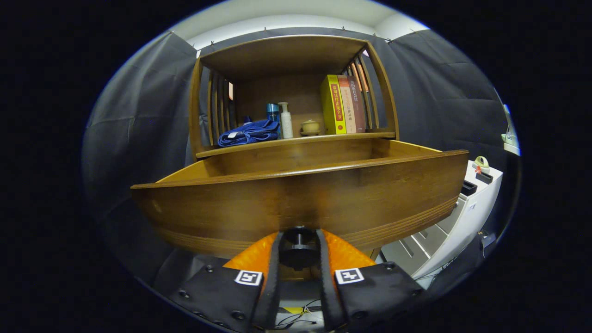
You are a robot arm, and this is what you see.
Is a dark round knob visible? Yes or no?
Yes.
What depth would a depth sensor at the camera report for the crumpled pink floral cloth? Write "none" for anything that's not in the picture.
none
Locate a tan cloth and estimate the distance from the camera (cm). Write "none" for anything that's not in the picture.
none
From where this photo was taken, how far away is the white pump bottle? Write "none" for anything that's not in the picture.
Approx. 62.7 cm.
